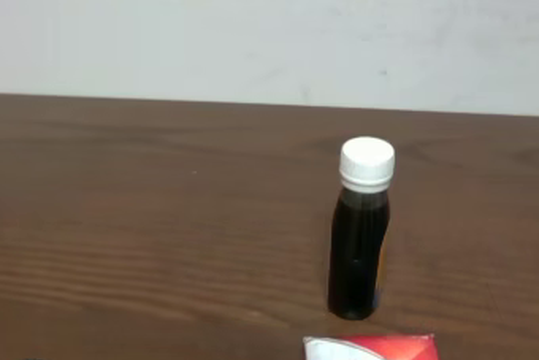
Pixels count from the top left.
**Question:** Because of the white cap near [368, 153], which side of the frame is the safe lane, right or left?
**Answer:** left

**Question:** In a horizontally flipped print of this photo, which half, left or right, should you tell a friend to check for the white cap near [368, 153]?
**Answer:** left

